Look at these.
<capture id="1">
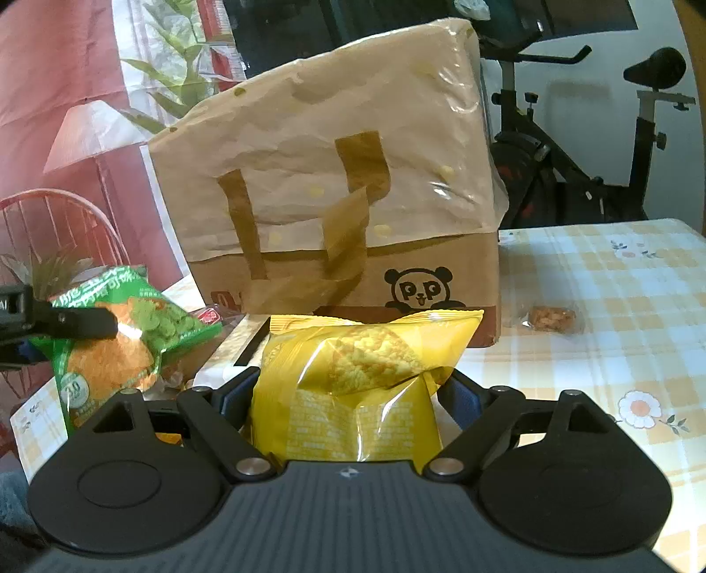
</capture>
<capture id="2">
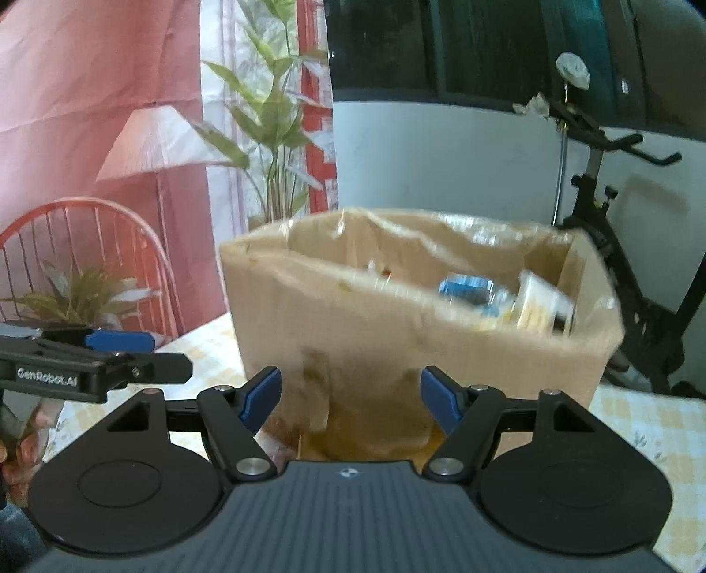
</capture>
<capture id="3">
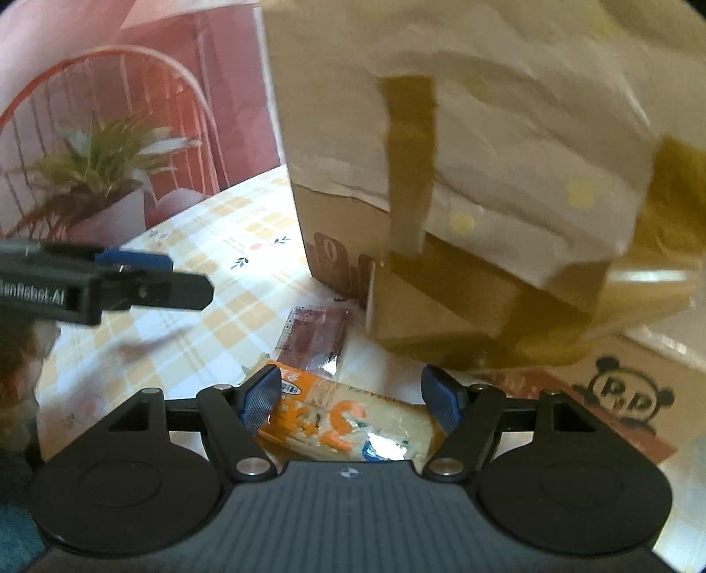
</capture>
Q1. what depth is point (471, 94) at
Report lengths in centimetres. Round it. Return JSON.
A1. {"result_cm": 9}

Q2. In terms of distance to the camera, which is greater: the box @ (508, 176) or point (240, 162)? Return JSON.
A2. {"result": "point (240, 162)"}

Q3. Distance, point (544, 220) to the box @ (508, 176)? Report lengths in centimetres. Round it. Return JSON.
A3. {"result_cm": 2}

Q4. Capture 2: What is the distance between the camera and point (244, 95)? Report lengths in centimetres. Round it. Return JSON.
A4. {"result_cm": 58}

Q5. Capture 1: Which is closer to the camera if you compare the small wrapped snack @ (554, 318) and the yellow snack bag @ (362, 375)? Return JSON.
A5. {"result": "yellow snack bag"}

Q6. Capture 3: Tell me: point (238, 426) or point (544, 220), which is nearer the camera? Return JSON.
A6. {"result": "point (238, 426)"}

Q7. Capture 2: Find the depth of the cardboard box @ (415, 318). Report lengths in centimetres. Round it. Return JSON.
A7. {"result_cm": 17}

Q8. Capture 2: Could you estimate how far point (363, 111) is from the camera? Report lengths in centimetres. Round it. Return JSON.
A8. {"result_cm": 103}

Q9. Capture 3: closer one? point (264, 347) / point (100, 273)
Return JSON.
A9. {"result": "point (100, 273)"}

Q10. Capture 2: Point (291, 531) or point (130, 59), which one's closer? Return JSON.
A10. {"result": "point (291, 531)"}

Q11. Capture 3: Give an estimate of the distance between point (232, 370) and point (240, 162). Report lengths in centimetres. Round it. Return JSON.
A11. {"result_cm": 43}

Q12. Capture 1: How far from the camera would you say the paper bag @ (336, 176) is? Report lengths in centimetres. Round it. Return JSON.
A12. {"result_cm": 20}

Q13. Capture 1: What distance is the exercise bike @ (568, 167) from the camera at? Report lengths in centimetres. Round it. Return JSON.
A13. {"result_cm": 91}

